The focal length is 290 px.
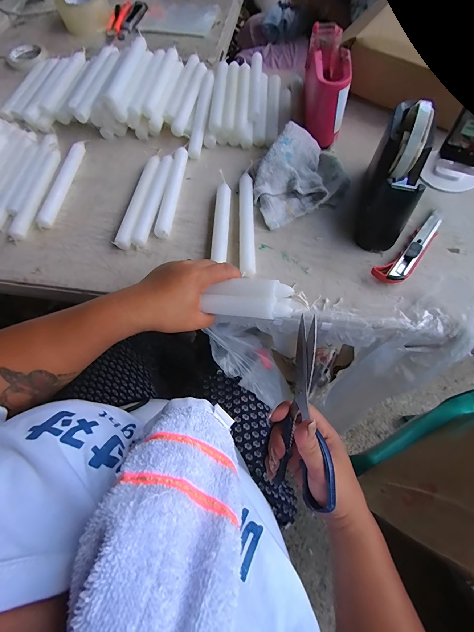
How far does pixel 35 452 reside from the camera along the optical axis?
201 millimetres

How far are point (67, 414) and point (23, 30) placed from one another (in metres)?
1.078

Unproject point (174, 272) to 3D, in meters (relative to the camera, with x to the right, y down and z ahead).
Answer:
(-0.067, -0.047, 0.309)

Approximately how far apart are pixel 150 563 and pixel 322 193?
18.56 inches

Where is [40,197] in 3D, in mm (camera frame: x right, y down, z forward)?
(-329, -198, 480)

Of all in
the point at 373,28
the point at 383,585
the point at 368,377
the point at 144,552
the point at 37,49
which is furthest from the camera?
the point at 37,49

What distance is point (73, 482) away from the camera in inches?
7.55

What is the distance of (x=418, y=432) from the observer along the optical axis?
0.606 m

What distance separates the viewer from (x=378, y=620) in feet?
0.791

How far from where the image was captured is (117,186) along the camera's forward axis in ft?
1.650

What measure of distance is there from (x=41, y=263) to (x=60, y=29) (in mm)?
782

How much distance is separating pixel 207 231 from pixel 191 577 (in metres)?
0.396

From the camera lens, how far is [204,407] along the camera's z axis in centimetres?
25.2

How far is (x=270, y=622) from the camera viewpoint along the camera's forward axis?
0.172 meters

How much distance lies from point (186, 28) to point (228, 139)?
0.431m

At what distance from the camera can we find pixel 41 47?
2.275 feet

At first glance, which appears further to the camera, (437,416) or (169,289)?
(437,416)

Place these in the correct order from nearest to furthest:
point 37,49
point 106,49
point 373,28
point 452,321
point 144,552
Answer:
1. point 144,552
2. point 452,321
3. point 373,28
4. point 106,49
5. point 37,49

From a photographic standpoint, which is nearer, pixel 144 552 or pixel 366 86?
pixel 144 552

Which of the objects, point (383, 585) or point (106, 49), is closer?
point (383, 585)

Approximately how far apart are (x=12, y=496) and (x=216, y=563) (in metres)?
0.129

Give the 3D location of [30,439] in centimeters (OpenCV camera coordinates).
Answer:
(-15.0, 8.9, 20.8)

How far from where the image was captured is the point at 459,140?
39.7 cm
